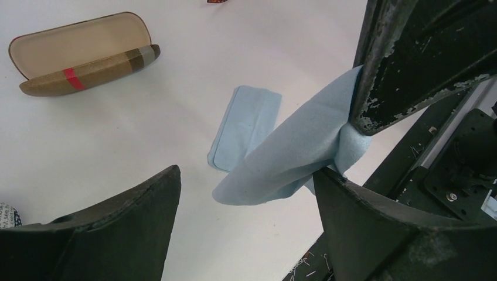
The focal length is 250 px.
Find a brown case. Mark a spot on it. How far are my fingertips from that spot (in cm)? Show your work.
Where the fingertips would meet: at (246, 172), depth ~ 14.9 cm
Brown case: at (73, 57), depth ~ 30.3 cm
Ahead = object depth - fingertip depth = 30.3 - 14.9 = 15.4 cm
Right of the fingertips ~ -21.2 cm
Down from the fingertips ~ -12.1 cm
Distance = sqrt(ahead**2 + right**2 + down**2) = sqrt(15.4**2 + (-21.2)**2 + (-12.1)**2) = 28.9 cm
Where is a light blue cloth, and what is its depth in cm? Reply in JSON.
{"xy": [316, 141], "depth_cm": 11.0}
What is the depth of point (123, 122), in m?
0.315
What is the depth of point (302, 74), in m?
0.396
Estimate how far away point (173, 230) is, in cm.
26.4
